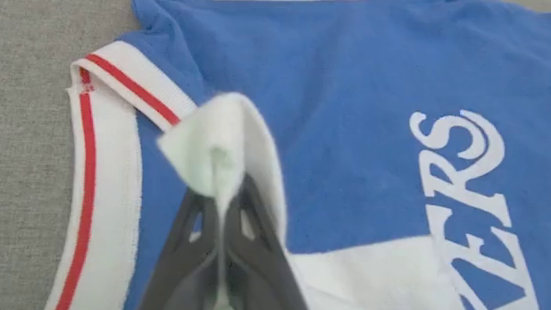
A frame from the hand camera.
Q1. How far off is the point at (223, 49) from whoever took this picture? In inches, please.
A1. 7.9 inches

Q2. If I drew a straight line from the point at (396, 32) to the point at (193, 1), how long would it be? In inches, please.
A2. 4.1 inches

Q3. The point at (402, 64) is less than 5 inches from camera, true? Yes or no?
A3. no

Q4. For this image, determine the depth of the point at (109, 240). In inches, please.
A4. 6.0 inches

